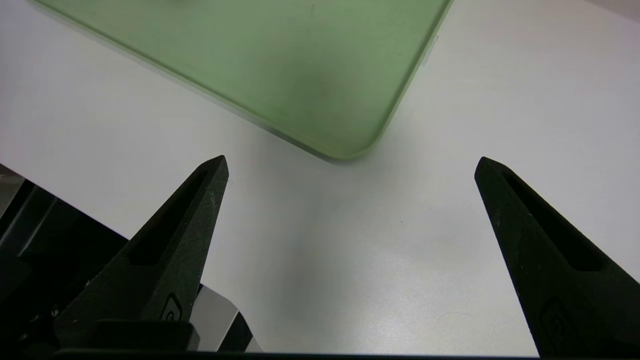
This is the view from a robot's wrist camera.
Estimate depth: point 155,170. A rough figure will do. -> about 28 cm
How far into the scene is the white table seen at 350,249, counting from the camera? A rough figure will do. -> about 27 cm
how far between the white table seen at 350,249 and point 94,158
A rough figure will do. -> about 24 cm
distance from camera to point 208,108? A rough figure will do. -> about 29 cm
Tell me if point 520,34 is nearer to the camera than 20 cm. Write 1 for yes and 0 for no. -> 0
Range to point 441,192? A rough figure will do. -> about 27 cm
